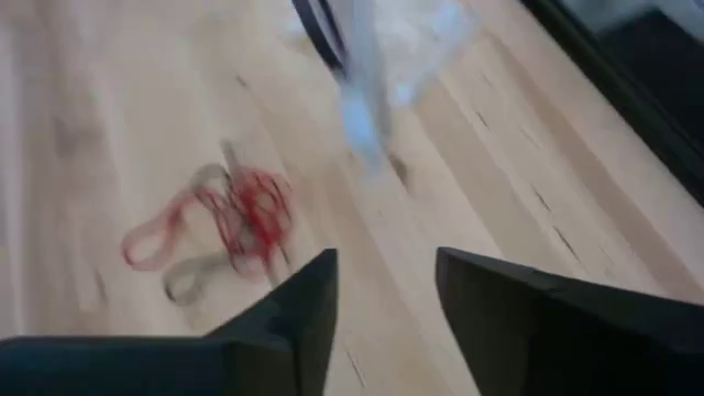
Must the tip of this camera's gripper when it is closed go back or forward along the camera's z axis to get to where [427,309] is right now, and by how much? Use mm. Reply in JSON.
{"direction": "forward", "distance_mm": 157}

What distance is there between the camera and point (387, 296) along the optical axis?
27.0 cm

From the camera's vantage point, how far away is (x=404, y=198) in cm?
30.1

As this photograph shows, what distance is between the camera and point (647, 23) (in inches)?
23.45

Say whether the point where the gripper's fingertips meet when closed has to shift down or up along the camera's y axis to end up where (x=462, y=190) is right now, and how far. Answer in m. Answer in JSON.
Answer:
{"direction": "up", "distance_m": 0.027}

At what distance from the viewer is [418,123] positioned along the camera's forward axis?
0.330m

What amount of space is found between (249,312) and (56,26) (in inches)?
18.23

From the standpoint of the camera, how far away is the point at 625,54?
1.864 feet

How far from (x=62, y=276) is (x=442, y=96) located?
0.356 metres

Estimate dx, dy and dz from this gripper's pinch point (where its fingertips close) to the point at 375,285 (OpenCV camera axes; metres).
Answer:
(0.006, 0.047, 0.163)

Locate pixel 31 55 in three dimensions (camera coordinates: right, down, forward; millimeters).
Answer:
(-321, -144, 352)

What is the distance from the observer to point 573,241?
0.950 ft

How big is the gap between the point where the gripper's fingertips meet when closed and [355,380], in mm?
175

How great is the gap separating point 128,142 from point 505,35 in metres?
0.389

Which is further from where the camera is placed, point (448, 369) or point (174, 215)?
point (174, 215)

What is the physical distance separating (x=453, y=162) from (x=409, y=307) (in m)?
0.133

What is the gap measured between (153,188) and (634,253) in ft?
1.316

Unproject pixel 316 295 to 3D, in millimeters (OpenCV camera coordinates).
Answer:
(-8, 20, 76)

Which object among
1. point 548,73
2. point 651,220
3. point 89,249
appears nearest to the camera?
point 89,249

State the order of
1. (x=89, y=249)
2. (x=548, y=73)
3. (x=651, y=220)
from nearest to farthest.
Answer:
(x=89, y=249)
(x=651, y=220)
(x=548, y=73)

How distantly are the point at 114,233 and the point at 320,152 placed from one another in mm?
180

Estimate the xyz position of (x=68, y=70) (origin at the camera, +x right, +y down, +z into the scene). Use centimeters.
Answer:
(-28.0, -12.7, 34.6)

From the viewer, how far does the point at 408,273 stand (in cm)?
27.7

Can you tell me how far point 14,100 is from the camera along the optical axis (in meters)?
0.330

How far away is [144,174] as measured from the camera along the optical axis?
0.304 meters

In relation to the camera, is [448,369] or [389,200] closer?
[448,369]
